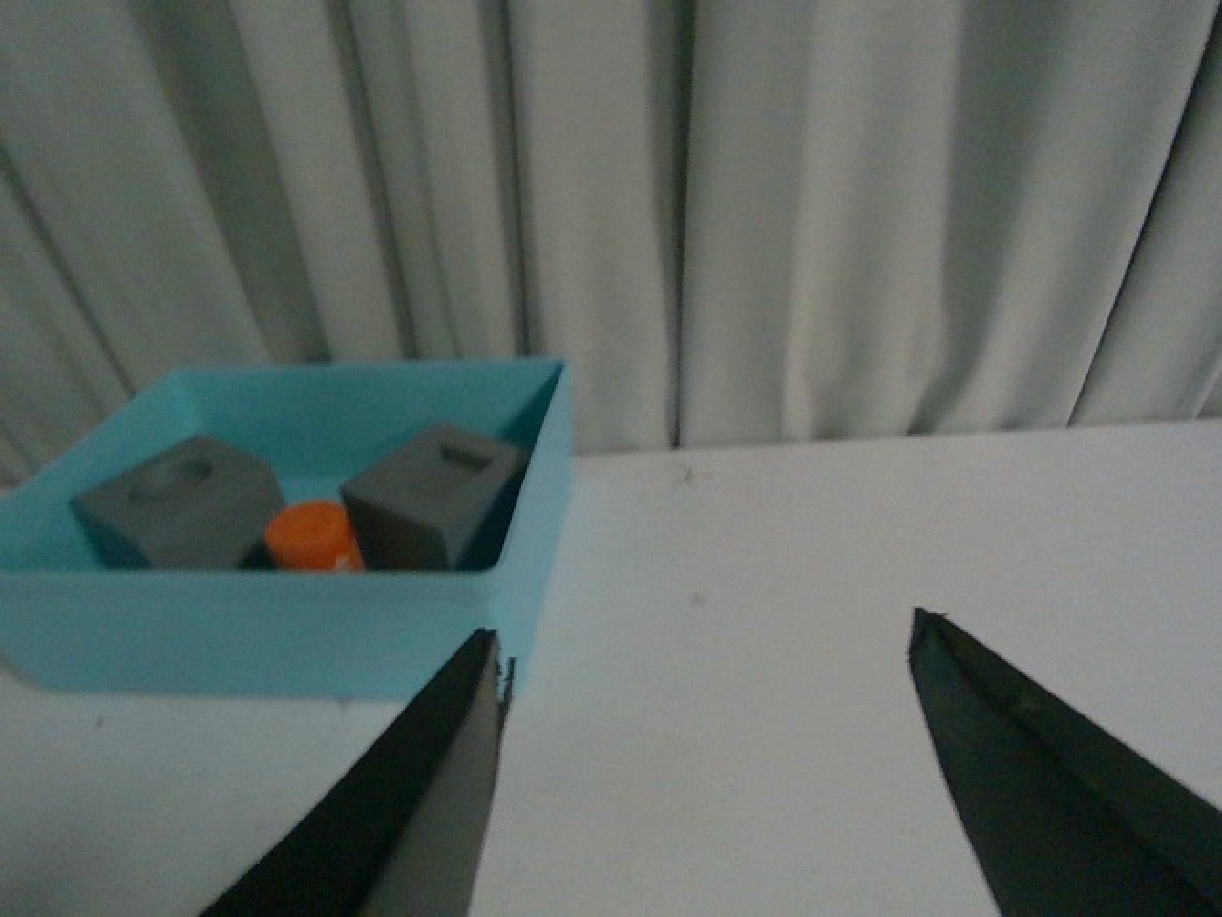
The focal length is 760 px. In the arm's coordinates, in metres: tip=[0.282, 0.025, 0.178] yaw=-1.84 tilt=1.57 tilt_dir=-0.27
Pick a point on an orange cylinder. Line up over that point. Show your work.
Orange cylinder: at (308, 535)
Going straight down, the gripper lands: below the picture
Offset right in the picture ≈ -0.198 m
Offset up in the picture ≈ 0.289 m
Picture right, in the arm's axes = (cos(yaw), sin(yaw)) = (cos(-1.84), sin(-1.84)) = (-0.266, -0.964)
Picture up, in the arm's axes = (-sin(yaw), cos(yaw)) = (0.964, -0.266)
Move = offset right × picture right + offset up × picture up = -0.198 × (-0.266, -0.964) + 0.289 × (0.964, -0.266) = (0.331, 0.114) m
Goal = tip + move = (0.282, 0.025) + (0.331, 0.114) = (0.613, 0.139) m
Distance to move = √(0.331² + 0.114²) = 0.350 m
Lined up already (within 0.02 m)? 0.350 ≥ 0.02, so no
